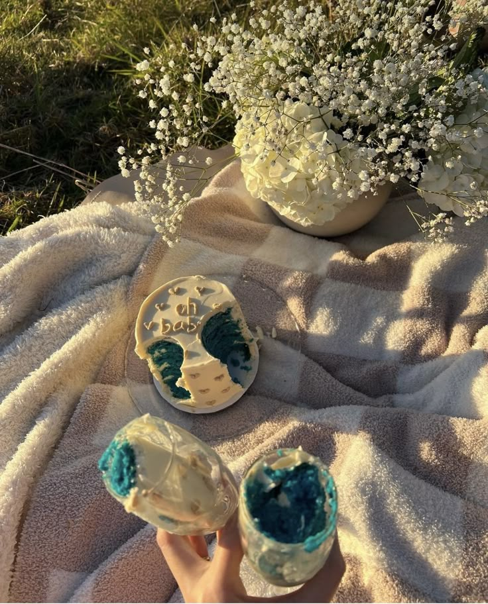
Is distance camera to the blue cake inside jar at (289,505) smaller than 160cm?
Yes.
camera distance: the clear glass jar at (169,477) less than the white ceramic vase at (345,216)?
Yes.
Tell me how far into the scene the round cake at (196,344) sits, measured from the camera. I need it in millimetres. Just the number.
967
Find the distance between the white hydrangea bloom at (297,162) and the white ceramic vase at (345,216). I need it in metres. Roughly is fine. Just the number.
0.14
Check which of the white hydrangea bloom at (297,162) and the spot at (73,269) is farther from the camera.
spot at (73,269)
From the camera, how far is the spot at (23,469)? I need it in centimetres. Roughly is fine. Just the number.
97
